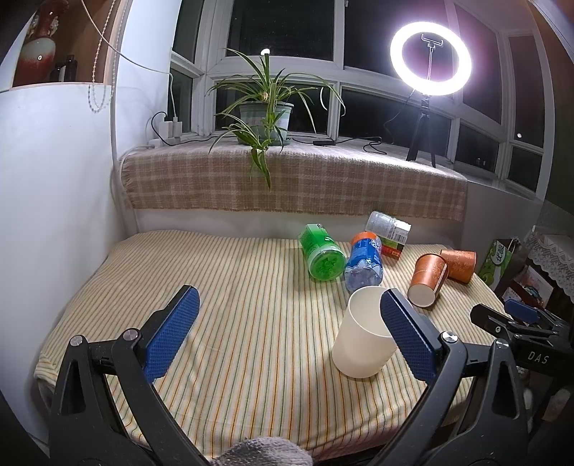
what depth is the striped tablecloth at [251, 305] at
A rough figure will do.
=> 319 mm.
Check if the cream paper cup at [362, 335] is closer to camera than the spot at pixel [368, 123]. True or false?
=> True.
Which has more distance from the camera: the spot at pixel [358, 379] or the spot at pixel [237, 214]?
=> The spot at pixel [237, 214].
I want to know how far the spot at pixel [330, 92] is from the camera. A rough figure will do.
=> 1039 mm.
